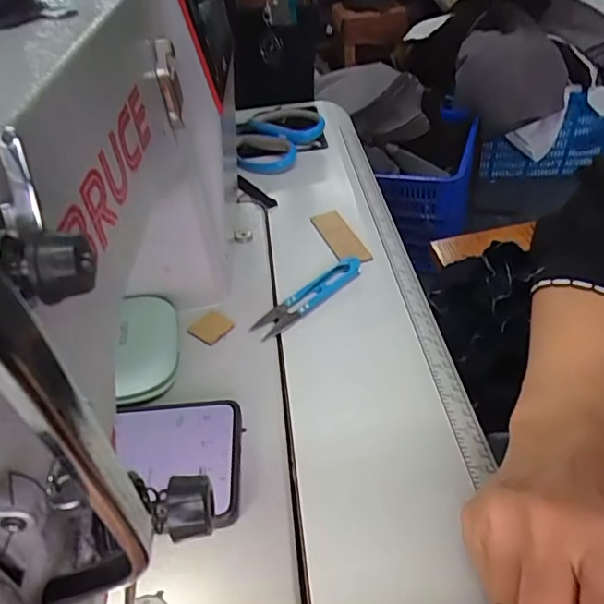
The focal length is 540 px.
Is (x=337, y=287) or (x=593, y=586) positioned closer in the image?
(x=593, y=586)

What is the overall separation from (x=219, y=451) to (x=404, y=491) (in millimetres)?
102

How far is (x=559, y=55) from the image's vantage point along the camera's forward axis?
1741 mm

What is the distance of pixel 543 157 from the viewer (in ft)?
6.21

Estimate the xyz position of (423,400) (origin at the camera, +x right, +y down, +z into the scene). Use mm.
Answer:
(73, 59, 328)

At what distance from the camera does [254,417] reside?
329 millimetres

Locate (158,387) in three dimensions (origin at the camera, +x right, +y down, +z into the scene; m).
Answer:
(-0.089, 0.053, 0.337)

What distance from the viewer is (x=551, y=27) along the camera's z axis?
179.3cm

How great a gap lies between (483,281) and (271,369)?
42.9 cm

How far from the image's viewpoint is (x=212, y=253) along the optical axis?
400mm

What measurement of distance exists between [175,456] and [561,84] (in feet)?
5.90

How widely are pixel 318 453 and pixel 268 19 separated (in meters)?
0.50

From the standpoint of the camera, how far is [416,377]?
34.4 centimetres

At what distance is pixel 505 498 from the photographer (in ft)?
0.71

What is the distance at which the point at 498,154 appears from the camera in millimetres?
1884

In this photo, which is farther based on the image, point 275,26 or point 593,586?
point 275,26

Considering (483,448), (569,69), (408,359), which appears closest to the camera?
(483,448)

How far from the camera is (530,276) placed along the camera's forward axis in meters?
0.62

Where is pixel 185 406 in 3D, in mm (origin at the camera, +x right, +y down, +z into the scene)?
(-70, 63, 327)

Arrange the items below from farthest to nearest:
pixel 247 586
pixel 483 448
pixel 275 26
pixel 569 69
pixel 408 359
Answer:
pixel 569 69 > pixel 275 26 > pixel 408 359 > pixel 483 448 > pixel 247 586

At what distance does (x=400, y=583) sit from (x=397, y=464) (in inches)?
2.38

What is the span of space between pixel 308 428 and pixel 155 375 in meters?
0.10

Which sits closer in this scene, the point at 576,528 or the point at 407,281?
the point at 576,528
